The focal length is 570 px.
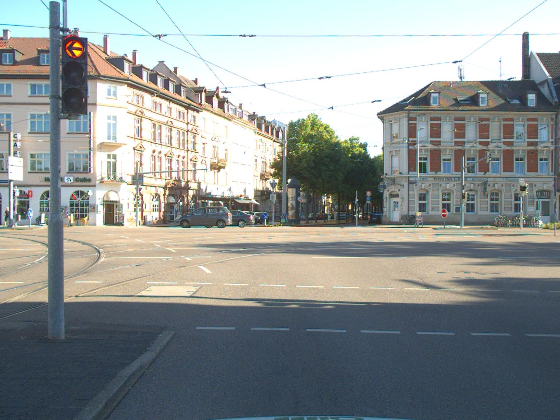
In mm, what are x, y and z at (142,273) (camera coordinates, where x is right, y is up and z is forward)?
(-2960, -1312, 12258)

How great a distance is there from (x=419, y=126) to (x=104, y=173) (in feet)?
107

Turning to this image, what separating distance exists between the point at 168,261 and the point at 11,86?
50689 millimetres

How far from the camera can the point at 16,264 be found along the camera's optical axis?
46.5 feet

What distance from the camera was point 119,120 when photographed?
192ft

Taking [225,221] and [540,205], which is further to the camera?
[540,205]

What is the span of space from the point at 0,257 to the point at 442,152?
1915 inches

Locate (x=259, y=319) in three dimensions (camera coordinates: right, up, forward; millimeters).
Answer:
(-273, -1393, 7537)

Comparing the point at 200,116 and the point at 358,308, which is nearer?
the point at 358,308

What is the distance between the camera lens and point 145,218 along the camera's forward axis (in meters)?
62.9

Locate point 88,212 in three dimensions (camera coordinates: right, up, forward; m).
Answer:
(-20.42, -0.30, 60.45)

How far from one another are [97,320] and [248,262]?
7.71 metres

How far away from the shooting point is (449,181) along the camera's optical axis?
57.6 meters

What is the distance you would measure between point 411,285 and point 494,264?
5.24 meters

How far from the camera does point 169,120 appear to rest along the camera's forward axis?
6854cm

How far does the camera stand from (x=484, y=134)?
189 feet

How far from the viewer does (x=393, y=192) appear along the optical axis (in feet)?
194

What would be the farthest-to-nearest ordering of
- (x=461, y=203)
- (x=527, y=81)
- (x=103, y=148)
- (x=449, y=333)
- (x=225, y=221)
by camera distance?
1. (x=527, y=81)
2. (x=103, y=148)
3. (x=461, y=203)
4. (x=225, y=221)
5. (x=449, y=333)

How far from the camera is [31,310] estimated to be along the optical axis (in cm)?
793

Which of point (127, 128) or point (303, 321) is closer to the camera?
point (303, 321)

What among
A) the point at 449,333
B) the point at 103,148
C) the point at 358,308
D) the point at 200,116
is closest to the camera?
the point at 449,333

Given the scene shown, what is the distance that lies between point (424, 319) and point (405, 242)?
15.8m

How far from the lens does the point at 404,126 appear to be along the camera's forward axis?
57.7 metres
